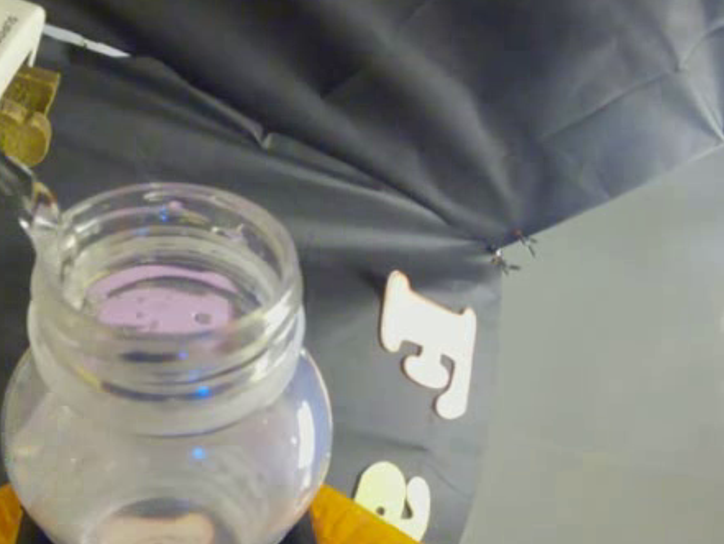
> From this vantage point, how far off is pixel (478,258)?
56.2 inches.
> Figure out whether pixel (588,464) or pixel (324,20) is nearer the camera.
Pixel (324,20).
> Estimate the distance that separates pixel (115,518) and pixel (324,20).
37.1 inches.
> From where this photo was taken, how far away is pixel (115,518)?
3.2 inches.
